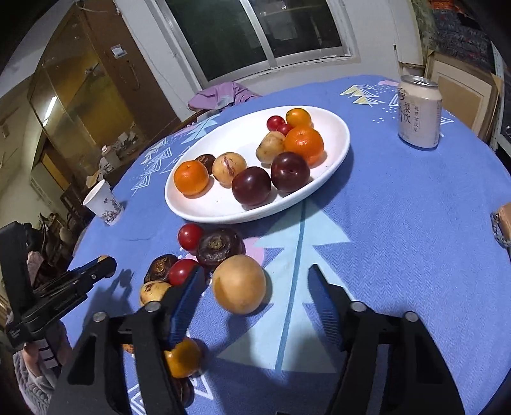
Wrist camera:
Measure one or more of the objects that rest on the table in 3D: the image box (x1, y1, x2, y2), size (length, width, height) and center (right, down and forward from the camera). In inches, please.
- round tan fruit: [212, 255, 266, 314]; [1.5, 1.2, 1.5]; [-0.3, 2.3, 5.3] in

